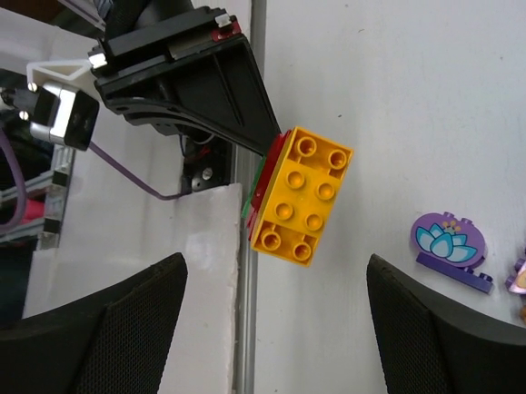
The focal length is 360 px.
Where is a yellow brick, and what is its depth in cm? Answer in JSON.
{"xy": [302, 194], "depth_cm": 17.1}
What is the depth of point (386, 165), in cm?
39.0
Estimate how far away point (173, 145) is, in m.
0.603
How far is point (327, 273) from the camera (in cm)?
40.1
